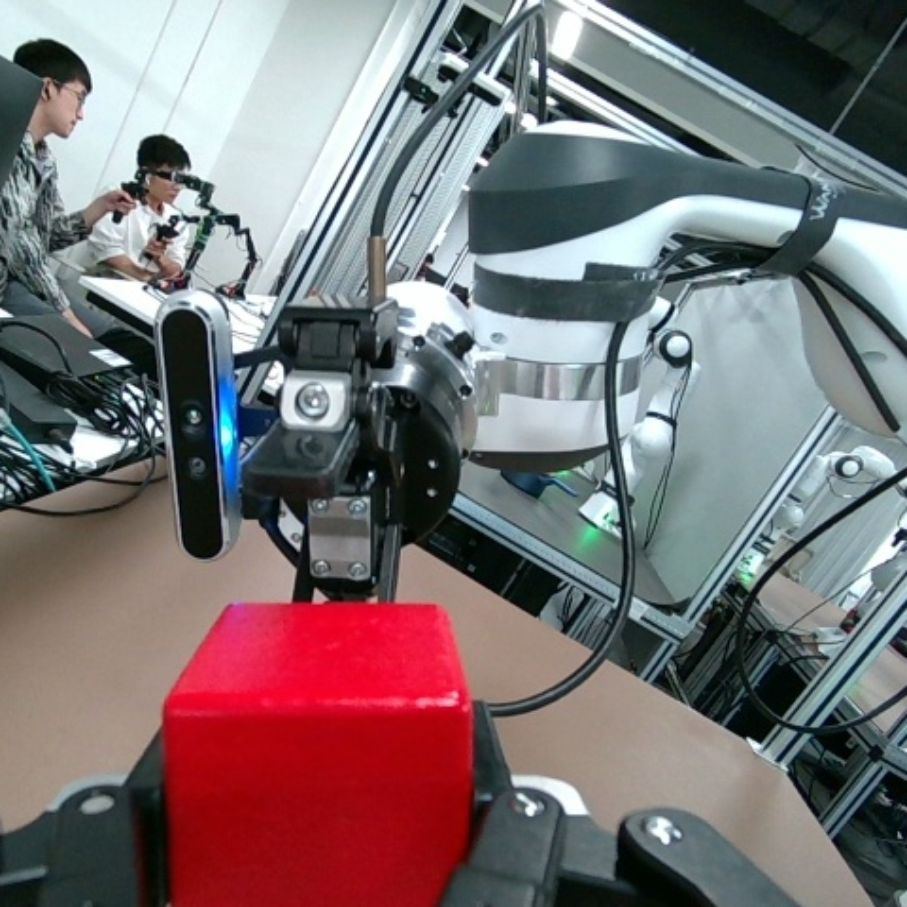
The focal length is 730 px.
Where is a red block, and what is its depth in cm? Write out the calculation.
Pixel: (318, 718)
Edges: (165, 755), (471, 755)
Apparent span = 471 - 165 = 306 px
Real span ~ 4.8 cm
Depth = focal length * real span / apparent span = 730 * 4.8 / 306 = 11.5 cm
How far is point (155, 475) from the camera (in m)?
1.073
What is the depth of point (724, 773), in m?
1.125
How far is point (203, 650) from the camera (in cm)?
13.1
